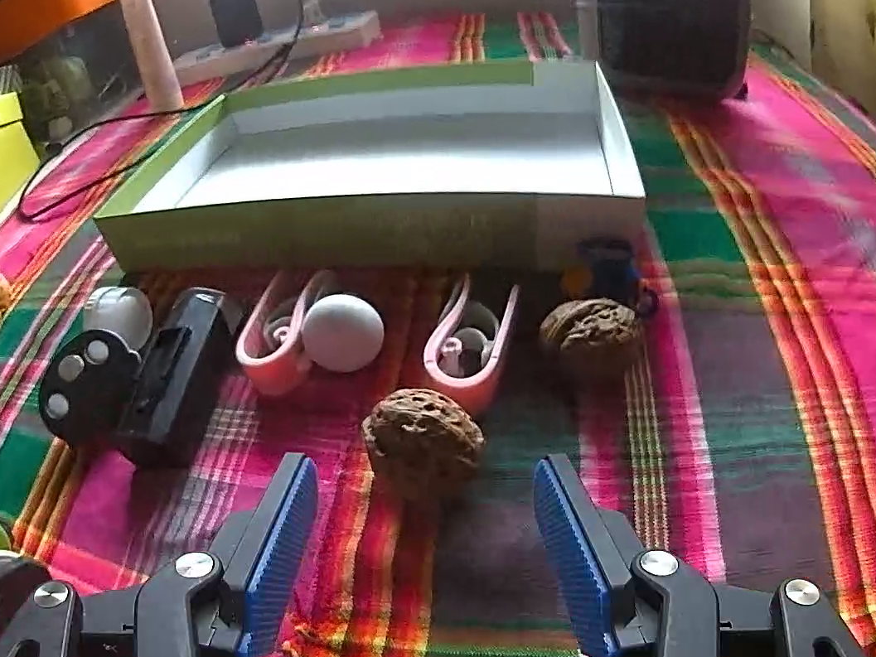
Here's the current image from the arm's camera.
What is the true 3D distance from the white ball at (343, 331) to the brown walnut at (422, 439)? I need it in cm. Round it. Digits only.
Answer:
5
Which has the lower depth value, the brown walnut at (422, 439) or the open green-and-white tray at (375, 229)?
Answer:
brown walnut
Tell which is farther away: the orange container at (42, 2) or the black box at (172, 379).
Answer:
orange container
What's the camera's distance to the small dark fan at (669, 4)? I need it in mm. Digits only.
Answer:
235
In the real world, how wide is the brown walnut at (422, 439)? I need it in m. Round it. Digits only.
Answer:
0.03
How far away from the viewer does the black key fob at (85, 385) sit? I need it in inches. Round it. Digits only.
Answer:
6
